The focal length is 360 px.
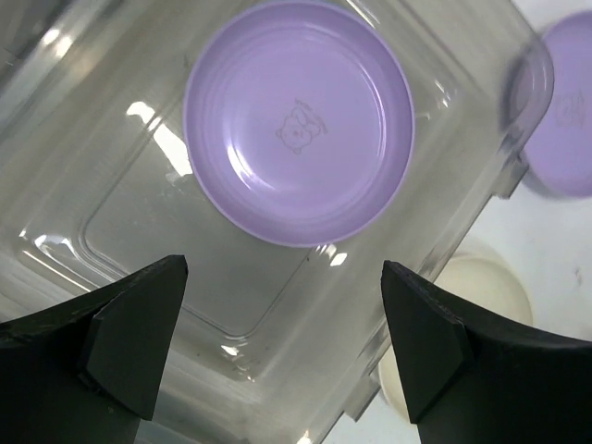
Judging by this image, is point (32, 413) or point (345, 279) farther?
point (345, 279)

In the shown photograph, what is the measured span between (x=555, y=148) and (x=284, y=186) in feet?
1.083

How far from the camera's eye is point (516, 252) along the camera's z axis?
42.1 centimetres

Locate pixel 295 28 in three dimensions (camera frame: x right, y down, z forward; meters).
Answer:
(0.000, -0.152, 0.278)

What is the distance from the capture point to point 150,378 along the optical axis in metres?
0.116

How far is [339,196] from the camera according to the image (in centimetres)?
31.7

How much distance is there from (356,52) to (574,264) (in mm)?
388

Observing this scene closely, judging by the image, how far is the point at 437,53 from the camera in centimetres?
36.3

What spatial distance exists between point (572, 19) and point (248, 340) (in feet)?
1.546

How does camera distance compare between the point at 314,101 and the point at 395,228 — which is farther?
the point at 395,228

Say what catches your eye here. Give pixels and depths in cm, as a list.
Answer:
- bin [194,245]: 32.1 cm

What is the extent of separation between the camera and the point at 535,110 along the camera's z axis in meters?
0.296

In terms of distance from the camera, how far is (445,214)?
38.7 centimetres

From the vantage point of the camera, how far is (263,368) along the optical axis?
0.353 meters

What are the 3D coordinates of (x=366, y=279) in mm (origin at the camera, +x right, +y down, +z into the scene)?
(72, 55, 371)

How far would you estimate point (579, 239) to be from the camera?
44.5cm

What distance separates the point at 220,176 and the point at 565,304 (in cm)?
45.1

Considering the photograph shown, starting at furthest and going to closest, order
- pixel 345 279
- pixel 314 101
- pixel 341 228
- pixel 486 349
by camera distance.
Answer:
pixel 345 279 > pixel 341 228 > pixel 314 101 > pixel 486 349
